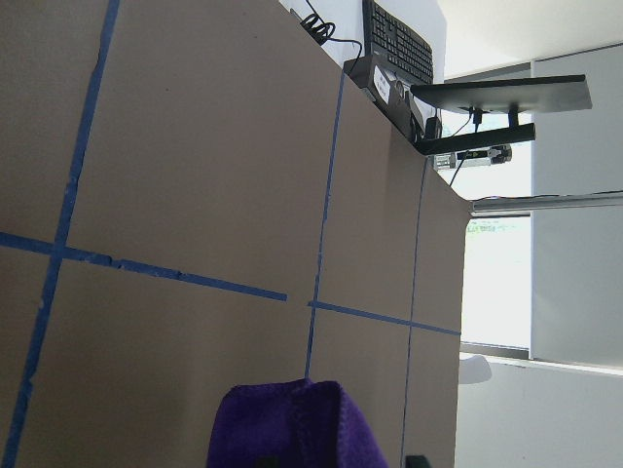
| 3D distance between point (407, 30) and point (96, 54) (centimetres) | 95.8 |
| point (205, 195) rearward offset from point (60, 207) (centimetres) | 13.1 |
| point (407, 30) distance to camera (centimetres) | 117.0 |
